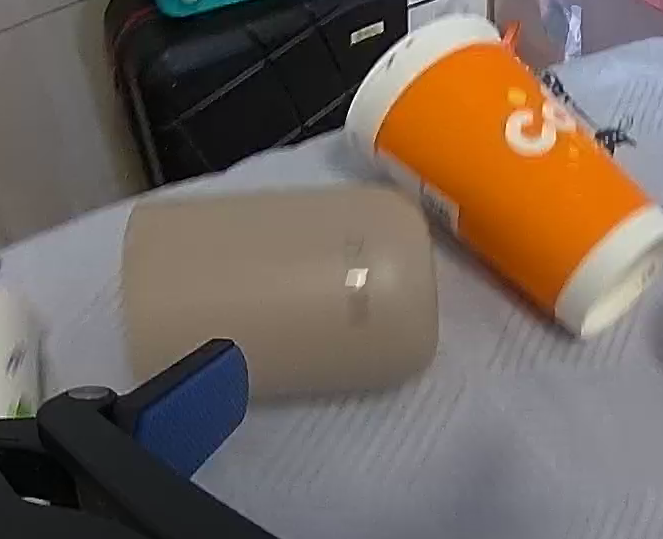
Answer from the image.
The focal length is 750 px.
<question>depth from camera for the point at (309,149)
A rough figure will do.</question>
<answer>Around 38 centimeters.</answer>
<question>quick q: the point at (531,366) under 20 centimeters from the cam? Yes or no?</question>
<answer>no</answer>
<question>Identify whichever of the point at (618,209) and the point at (34,275) lies farther from the camera.</question>
<answer>The point at (34,275), I'd say.</answer>
<question>Please tell me the depth of the point at (382,215) as seen from the camera. A rough figure will do.</question>
<answer>Roughly 25 centimeters from the viewpoint.</answer>
<question>Compute the depth of the point at (11,147) in camera coordinates. A rough figure will do.</question>
<answer>Close to 95 centimeters.</answer>
<question>What's the depth to the point at (481,509)? A rough figure will do.</question>
<answer>Depth: 25 centimeters.</answer>
